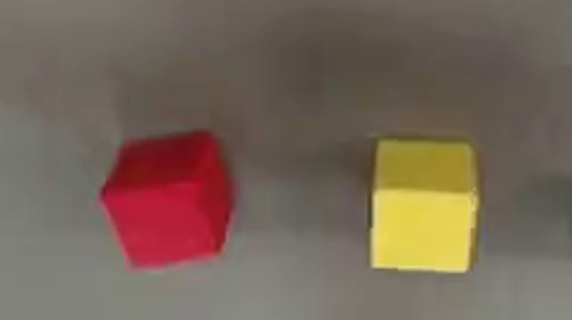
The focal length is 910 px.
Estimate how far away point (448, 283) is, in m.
0.533
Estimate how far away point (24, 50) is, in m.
0.456
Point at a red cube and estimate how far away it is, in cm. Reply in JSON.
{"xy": [168, 191], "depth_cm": 43.6}
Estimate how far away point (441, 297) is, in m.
0.539
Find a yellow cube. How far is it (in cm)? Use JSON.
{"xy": [424, 196], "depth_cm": 43.8}
